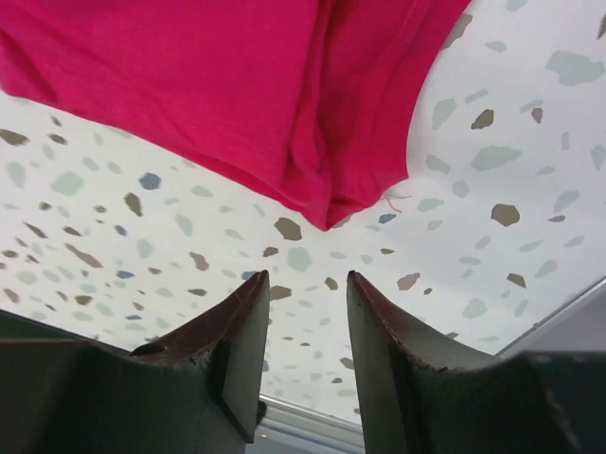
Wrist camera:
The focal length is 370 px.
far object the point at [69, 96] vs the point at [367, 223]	the point at [367, 223]
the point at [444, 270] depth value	10.2 inches
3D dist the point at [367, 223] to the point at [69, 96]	7.2 inches
